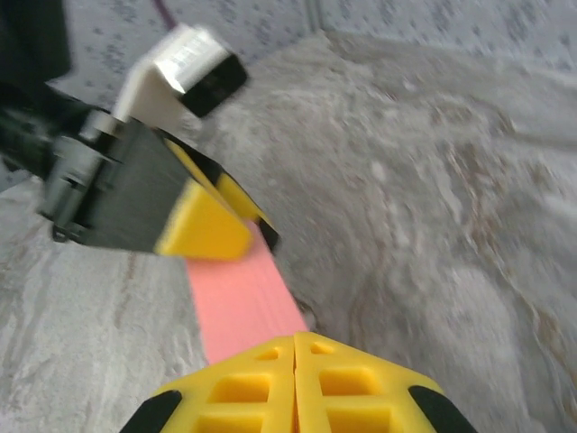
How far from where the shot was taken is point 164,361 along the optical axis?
0.264m

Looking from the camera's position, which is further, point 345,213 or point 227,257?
point 345,213

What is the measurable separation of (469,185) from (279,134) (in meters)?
0.243

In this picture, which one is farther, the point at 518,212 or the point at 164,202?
the point at 518,212

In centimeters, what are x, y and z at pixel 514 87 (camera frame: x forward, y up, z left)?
(40.1, 14.9, -25.9)

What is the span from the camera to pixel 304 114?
19.11 inches

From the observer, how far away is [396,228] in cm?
29.8

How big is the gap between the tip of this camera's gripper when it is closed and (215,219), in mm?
79

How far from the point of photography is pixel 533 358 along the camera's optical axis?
0.202 metres

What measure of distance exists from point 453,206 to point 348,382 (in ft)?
0.869

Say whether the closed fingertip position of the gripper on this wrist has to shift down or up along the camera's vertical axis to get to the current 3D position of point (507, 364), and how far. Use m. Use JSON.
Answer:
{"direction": "down", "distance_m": 0.051}

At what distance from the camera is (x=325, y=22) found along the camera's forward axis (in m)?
0.757

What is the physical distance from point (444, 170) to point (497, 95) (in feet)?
0.477

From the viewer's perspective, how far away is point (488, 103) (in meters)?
0.392

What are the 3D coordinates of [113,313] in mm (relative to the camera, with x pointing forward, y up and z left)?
(313, -86, 158)

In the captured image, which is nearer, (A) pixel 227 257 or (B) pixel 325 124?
(A) pixel 227 257

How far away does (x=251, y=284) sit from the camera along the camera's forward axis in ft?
0.512

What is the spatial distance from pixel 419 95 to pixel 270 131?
0.197 m

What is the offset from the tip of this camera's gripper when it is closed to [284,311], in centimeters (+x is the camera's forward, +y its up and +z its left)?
(5.1, -0.3, 0.3)

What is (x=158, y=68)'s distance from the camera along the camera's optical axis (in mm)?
190

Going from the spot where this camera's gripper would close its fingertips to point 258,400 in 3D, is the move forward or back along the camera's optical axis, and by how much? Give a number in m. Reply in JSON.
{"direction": "back", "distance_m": 0.020}

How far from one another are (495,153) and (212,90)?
0.272m

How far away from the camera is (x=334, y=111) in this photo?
0.469m

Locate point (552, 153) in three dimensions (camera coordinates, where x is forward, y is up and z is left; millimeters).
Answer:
(313, 57, -236)

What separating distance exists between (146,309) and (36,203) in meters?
0.329

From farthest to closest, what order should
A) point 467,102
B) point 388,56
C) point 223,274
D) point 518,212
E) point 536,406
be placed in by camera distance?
1. point 388,56
2. point 467,102
3. point 518,212
4. point 536,406
5. point 223,274

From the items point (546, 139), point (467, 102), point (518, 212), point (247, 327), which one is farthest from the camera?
point (467, 102)
